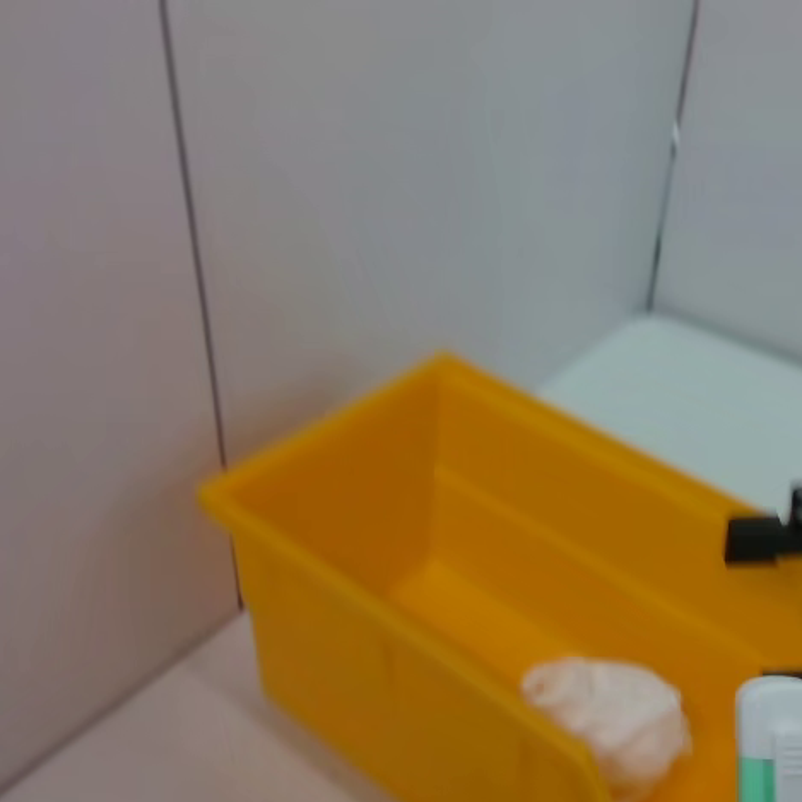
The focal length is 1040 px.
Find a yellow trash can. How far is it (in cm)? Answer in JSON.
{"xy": [443, 539], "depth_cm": 51.8}
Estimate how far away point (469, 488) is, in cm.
49.4
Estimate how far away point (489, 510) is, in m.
0.488
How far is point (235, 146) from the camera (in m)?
0.390
